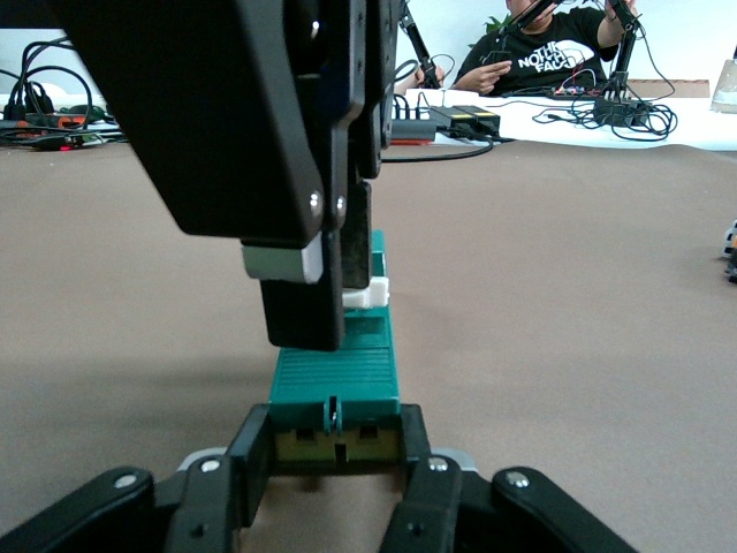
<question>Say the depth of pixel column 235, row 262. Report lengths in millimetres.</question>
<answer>297 mm</answer>
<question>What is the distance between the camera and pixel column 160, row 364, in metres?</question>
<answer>0.20 m</answer>
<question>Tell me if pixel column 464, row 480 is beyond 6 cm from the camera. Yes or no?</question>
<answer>yes</answer>
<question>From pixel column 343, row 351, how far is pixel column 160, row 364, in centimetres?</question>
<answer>10 cm</answer>
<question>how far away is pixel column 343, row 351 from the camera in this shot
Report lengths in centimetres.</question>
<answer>16 cm</answer>
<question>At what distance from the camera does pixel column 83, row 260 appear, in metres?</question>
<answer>0.30 m</answer>
